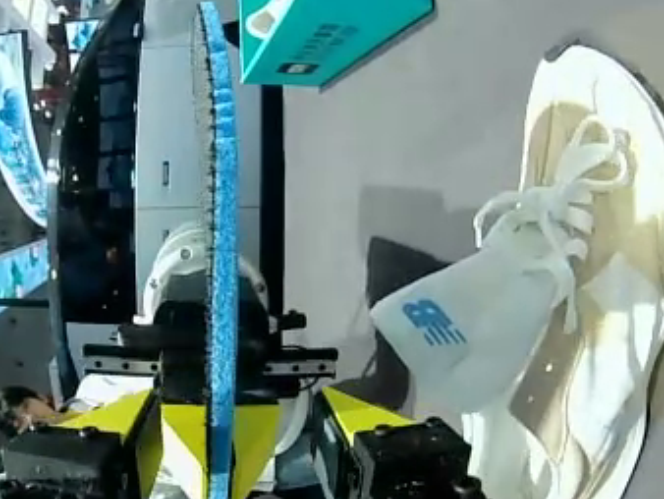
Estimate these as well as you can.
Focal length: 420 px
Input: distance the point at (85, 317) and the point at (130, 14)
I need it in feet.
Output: About 6.7ft
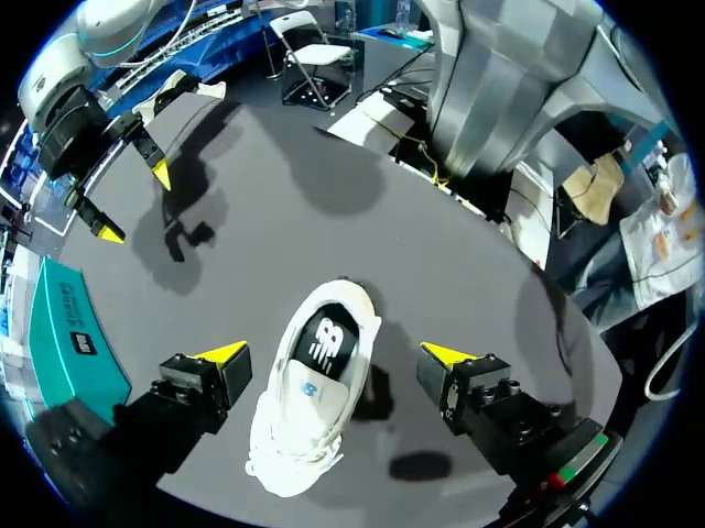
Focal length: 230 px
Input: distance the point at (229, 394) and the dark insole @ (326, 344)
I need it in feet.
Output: About 0.6ft
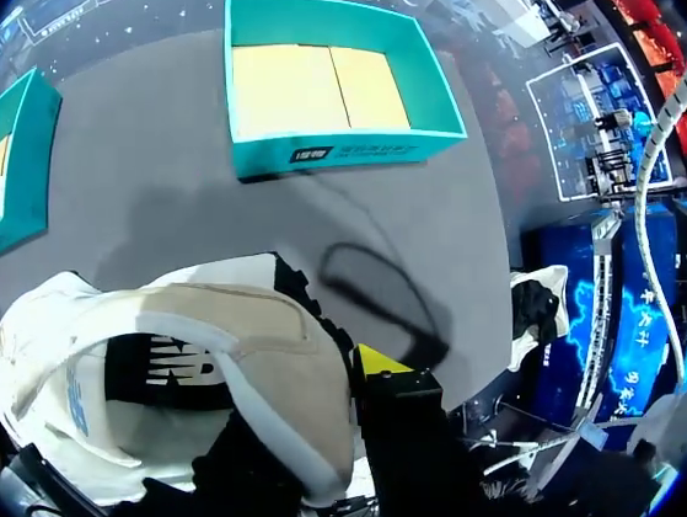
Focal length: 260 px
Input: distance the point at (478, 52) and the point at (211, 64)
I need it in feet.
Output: About 9.5ft
